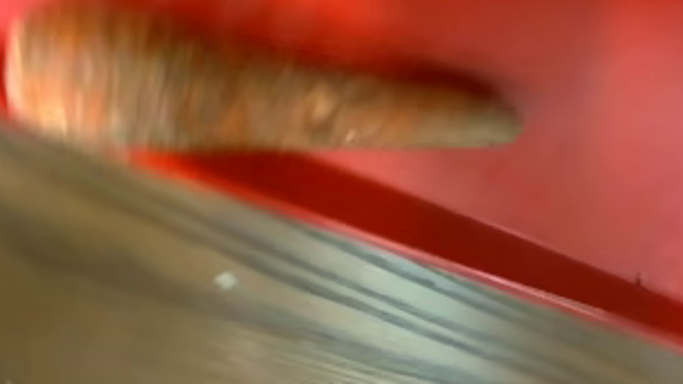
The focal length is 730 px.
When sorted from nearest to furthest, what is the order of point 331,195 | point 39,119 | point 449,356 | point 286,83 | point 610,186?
point 39,119, point 286,83, point 331,195, point 610,186, point 449,356

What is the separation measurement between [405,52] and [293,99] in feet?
0.139

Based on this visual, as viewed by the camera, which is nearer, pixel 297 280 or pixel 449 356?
pixel 297 280

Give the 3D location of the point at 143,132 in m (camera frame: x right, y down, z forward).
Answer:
(-0.048, -0.015, 0.176)

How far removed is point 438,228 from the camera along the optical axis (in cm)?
24.8

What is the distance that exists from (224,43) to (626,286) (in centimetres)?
19.3

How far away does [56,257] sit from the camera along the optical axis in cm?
24.4

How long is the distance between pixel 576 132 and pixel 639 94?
0.076 feet

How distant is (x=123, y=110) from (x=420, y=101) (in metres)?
0.081

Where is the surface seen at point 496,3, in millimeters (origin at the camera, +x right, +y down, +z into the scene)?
(45, -55, 206)

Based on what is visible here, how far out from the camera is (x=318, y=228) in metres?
0.253

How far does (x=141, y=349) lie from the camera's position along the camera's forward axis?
0.276 m

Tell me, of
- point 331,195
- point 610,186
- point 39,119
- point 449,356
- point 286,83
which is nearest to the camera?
point 39,119

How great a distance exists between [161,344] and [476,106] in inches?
5.90

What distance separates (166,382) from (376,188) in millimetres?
122

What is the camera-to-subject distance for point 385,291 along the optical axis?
27.6cm

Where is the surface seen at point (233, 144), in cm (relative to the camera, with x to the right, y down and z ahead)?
(-2.9, -1.3, 19.2)

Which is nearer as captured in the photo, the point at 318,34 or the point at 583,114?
the point at 318,34

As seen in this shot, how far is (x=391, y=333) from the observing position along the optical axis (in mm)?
292

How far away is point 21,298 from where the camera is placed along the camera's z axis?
25.2 cm

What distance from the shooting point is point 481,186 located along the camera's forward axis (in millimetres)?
248

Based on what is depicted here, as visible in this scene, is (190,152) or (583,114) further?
(583,114)

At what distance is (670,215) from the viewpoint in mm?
271
